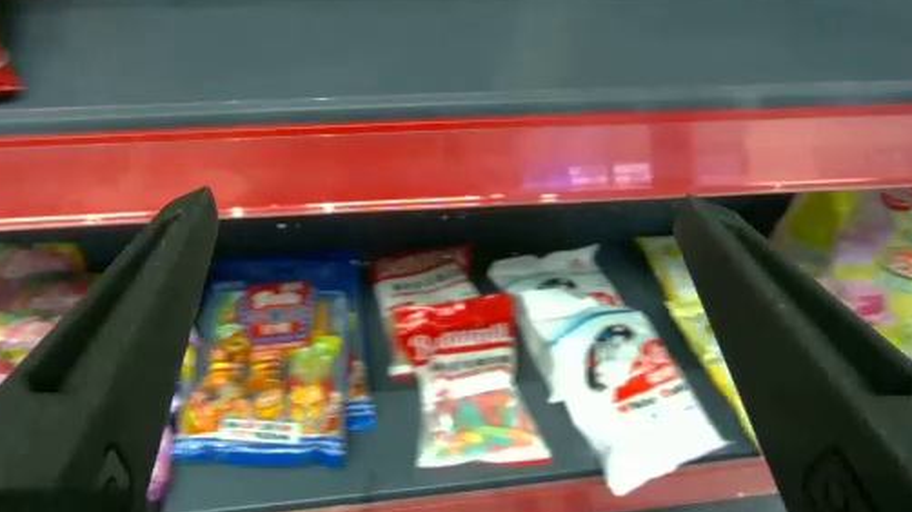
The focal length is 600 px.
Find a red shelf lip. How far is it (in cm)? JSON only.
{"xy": [407, 166], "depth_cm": 25.8}
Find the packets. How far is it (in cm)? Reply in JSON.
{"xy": [462, 374], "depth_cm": 57.8}
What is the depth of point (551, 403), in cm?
58.1
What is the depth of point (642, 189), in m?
0.271
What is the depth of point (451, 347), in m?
0.595
